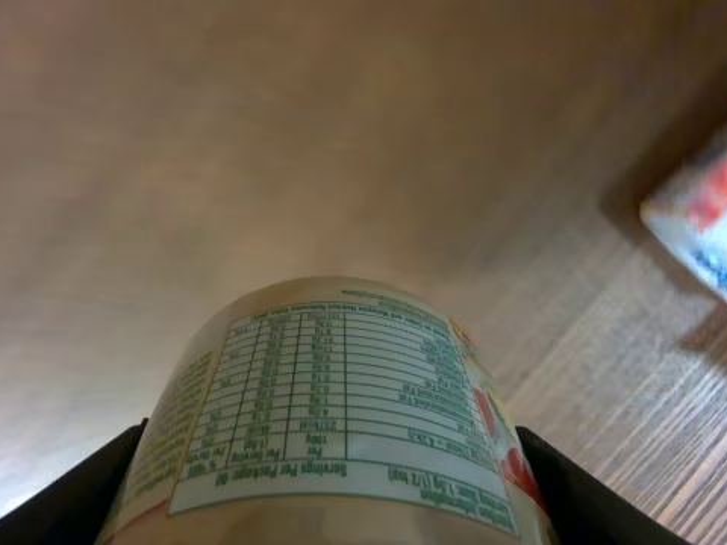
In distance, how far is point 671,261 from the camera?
0.672 feet

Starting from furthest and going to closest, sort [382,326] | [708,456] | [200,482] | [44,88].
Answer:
[708,456]
[44,88]
[382,326]
[200,482]

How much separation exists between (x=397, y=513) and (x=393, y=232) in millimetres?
148

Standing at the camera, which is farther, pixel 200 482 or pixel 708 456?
pixel 708 456

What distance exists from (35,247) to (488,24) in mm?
204

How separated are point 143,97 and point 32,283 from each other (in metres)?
0.088

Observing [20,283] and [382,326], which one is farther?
[20,283]

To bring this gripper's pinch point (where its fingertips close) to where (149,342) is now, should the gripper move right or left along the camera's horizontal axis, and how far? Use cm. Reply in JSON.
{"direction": "left", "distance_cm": 8.1}

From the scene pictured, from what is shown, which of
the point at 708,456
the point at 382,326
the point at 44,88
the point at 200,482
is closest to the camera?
the point at 200,482

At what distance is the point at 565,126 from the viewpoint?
0.201 m

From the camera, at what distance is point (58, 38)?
0.188 metres

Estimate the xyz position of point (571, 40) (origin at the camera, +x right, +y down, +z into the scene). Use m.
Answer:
(0.083, -0.093, 0.200)

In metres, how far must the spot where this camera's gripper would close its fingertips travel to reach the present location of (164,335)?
0.125

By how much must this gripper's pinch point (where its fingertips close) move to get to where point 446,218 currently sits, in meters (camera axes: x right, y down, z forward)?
(0.039, -0.056, 0.105)

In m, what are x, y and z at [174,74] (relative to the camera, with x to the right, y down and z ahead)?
(-0.076, -0.079, 0.191)

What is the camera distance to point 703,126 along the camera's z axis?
0.204 meters

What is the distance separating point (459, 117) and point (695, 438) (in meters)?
0.162

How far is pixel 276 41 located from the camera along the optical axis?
193 millimetres

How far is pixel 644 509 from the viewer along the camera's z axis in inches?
8.18

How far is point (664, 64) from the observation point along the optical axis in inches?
7.98

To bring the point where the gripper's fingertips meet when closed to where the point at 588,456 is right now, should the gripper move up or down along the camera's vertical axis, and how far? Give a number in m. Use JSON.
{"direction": "down", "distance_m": 0.040}

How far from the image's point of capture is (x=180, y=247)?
0.194m

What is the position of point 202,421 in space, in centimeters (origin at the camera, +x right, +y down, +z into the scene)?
(-2.4, 2.2, 7.0)

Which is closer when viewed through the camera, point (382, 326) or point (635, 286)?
point (382, 326)

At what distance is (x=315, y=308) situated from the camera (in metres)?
0.087

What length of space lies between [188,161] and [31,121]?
0.218 ft

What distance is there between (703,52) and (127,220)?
0.788 feet
